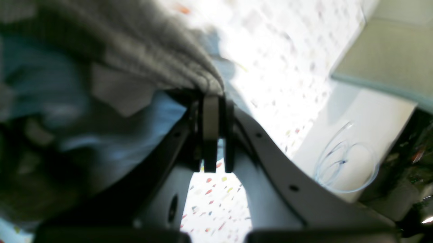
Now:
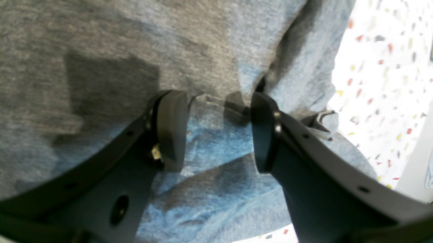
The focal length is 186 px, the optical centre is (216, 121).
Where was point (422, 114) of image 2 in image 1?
[310, 120]
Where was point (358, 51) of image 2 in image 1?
[265, 37]
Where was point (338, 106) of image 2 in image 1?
[241, 82]
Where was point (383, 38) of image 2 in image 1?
[287, 36]
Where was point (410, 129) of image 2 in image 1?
[297, 130]
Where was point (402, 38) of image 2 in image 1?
[301, 44]
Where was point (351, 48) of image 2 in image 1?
[259, 31]
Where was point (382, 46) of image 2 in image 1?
[285, 42]
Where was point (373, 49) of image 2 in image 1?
[278, 42]
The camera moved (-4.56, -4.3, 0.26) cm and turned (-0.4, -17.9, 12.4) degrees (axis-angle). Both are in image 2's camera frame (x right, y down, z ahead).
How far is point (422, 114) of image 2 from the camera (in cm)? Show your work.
In image 1: (310, 120)
Lens distortion: too large to triangulate
Depth ~ 27.7 cm
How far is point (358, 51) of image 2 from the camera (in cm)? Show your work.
In image 1: (265, 37)
Lens distortion: small
Without the rotation = (265, 37) rotated by (0.4, 17.9, -12.4) degrees = (311, 8)
Shift in x = 311 - 358 = -47 px
Pixels from centre = 311 - 216 = 95 px
Depth = (focal length * move right - pixels from centre * move ahead) / shift = (186 * (-4.56) - 95 * 0.26) / (-47) = (-848.16 - 24.7) / (-47) = -872.86 / (-47) = 18.6 cm
